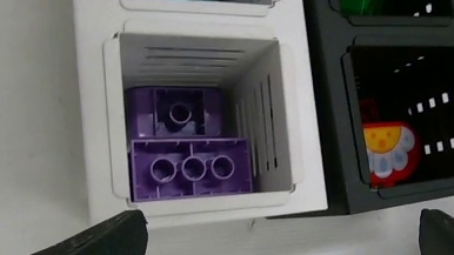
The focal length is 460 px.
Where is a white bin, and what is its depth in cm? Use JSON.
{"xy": [259, 19], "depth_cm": 22.2}
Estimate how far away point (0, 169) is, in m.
0.285
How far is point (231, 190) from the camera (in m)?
0.252
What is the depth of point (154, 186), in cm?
23.9
